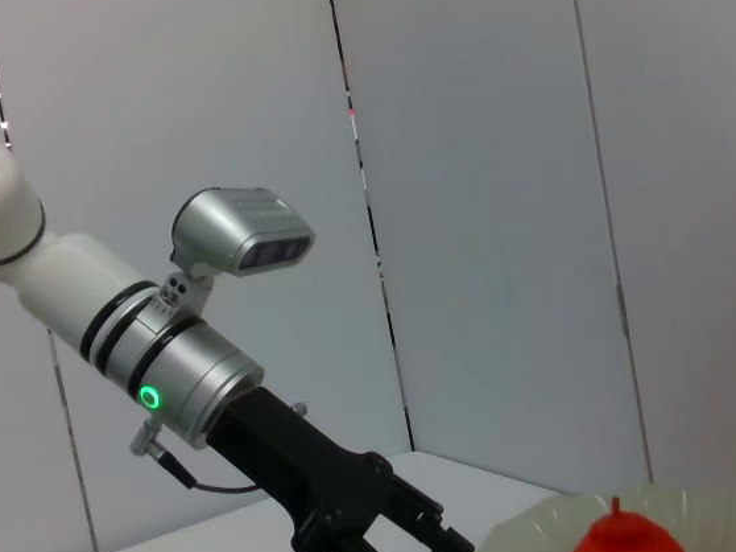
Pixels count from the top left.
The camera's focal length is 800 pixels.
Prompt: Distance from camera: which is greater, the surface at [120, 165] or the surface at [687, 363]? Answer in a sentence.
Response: Seen from the camera, of the surface at [120, 165] and the surface at [687, 363] the further one is the surface at [120, 165].

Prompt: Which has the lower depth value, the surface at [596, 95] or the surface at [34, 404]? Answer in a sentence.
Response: Of the surface at [596, 95] and the surface at [34, 404], the lower depth value goes to the surface at [596, 95].

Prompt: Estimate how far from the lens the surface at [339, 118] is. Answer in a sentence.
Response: From the look of it, the surface at [339, 118] is 102.1cm from the camera.

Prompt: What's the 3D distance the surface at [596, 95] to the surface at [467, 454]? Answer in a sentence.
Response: The Euclidean distance from the surface at [596, 95] to the surface at [467, 454] measures 46.5cm.

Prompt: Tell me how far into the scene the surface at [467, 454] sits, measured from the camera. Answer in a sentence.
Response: The distance from the camera to the surface at [467, 454] is 95.2cm.

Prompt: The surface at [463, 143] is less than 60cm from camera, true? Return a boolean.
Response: False

